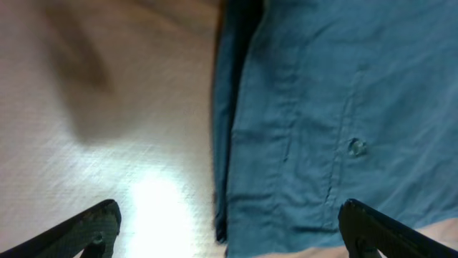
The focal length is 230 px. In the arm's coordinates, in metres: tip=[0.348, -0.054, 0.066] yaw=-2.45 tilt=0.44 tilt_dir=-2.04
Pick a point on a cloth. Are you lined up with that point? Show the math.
Cloth: pixel (336, 92)
Where the gripper would land: (186, 149)
Error right in the image ≈ 0.129 m
Error up in the image ≈ 0.035 m
Image right, in the arm's axes = (cos(yaw), sin(yaw)) = (cos(-2.45), sin(-2.45)) = (-0.770, -0.638)
Image up, in the arm's axes = (-sin(yaw), cos(yaw)) = (0.638, -0.770)
Move = error right × image right + error up × image up = 0.129 × (-0.770, -0.638) + 0.035 × (0.638, -0.770) = (-0.077, -0.109) m
Goal = tip + move = (0.348, -0.054) + (-0.077, -0.109) = (0.271, -0.163) m
Distance to move = √((-0.077)² + (-0.109)²) = 0.133 m
Lined up (within 0.02 m)? 0.133 ≥ 0.02, so no
